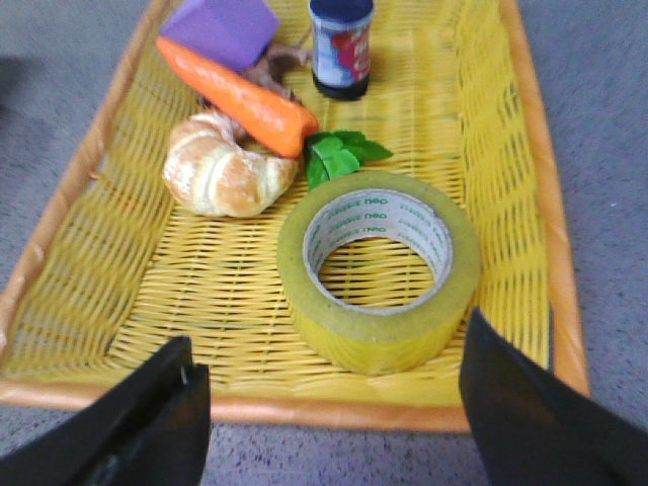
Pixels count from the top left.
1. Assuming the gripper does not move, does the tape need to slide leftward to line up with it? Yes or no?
yes
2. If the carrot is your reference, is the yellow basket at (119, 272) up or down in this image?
down
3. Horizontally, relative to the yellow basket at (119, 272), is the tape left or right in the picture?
right
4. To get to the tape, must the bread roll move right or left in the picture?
right
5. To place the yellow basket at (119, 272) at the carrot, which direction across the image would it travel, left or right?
right
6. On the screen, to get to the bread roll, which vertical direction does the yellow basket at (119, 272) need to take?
up
